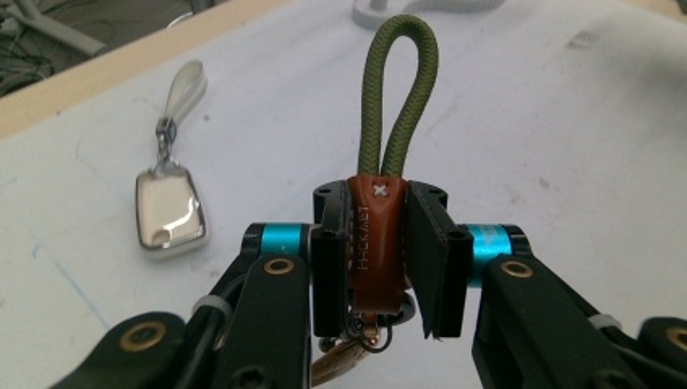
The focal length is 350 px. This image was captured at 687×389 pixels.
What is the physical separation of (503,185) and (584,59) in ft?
0.744

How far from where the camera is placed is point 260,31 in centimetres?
37.7

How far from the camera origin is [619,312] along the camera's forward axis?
0.728 ft

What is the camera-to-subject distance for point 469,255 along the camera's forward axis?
0.073m

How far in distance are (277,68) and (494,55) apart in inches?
9.13

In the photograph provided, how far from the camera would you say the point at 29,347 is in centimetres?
19.1

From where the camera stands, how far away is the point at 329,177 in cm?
26.9

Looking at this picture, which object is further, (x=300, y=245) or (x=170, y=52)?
(x=170, y=52)

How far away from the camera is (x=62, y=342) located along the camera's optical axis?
0.633 ft

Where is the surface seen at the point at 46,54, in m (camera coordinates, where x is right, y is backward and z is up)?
(-1.122, -1.317, 0.530)

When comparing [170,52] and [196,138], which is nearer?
[196,138]

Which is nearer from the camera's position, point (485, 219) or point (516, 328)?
point (516, 328)

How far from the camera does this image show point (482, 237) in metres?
0.080

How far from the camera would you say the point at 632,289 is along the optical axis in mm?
232

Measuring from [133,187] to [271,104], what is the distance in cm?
13.0

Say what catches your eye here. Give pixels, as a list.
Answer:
- clear tag [169, 213]

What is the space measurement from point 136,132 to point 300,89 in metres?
0.143

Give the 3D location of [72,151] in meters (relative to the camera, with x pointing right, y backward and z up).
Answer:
(-0.211, -0.271, 0.033)
